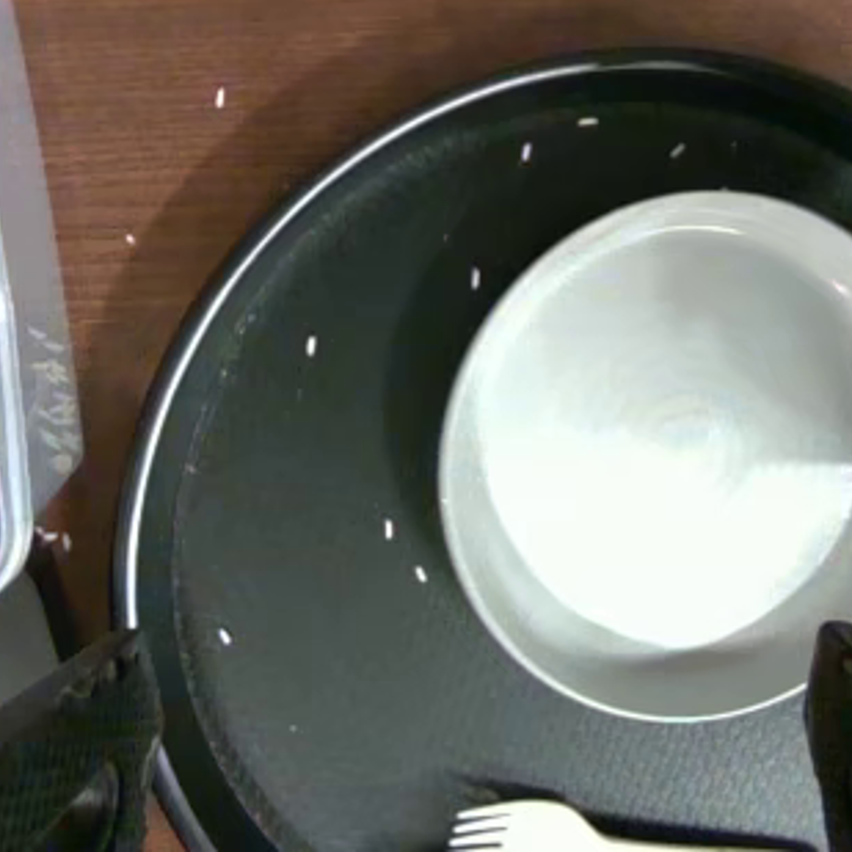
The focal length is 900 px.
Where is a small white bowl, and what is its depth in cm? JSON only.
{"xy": [687, 351], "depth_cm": 32.6}
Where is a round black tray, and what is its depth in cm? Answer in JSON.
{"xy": [357, 715], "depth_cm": 31.9}
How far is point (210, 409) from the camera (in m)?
0.295
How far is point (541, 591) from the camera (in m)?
0.324
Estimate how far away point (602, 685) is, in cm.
32.3
